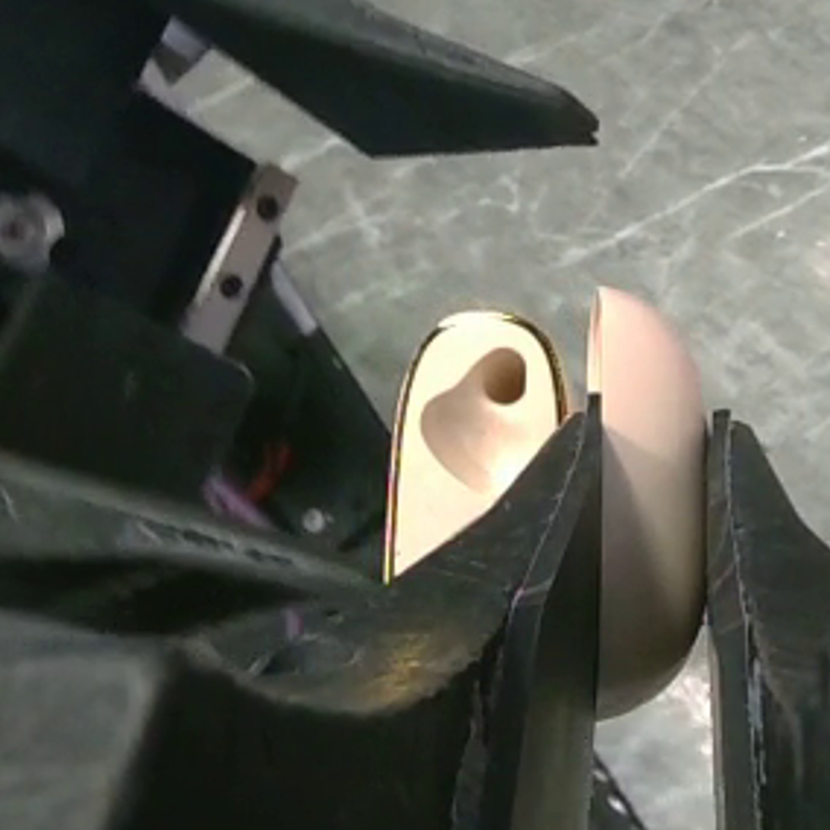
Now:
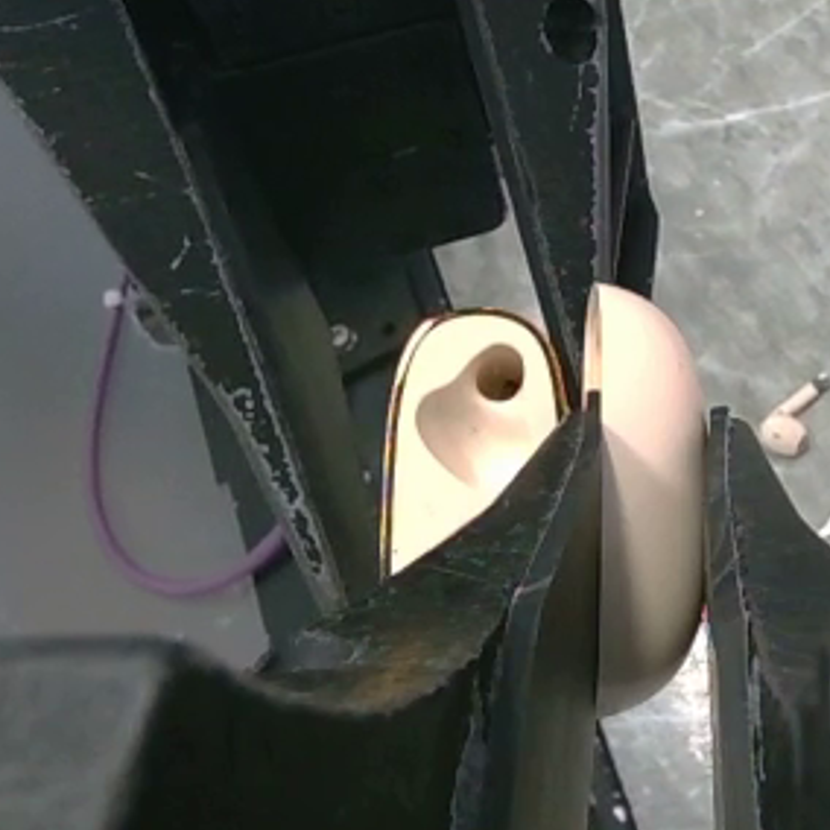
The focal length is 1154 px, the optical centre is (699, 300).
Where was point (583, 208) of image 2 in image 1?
moved
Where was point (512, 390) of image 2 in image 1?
moved
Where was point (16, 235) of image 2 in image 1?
out of view
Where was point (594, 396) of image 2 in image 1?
moved
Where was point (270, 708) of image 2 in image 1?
on the gripper
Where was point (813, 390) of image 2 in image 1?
hidden
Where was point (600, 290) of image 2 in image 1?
moved
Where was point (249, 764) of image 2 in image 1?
on the gripper
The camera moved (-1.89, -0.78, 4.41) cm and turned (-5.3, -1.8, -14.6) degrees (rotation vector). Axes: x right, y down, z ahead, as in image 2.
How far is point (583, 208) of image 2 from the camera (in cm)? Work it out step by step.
Same point in image 1: it moved, so can't triangulate
Depth by eye ≈ 15.8 cm
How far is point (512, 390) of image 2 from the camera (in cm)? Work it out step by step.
Same point in image 1: it moved, so can't triangulate
Depth by eye ≈ 16.3 cm
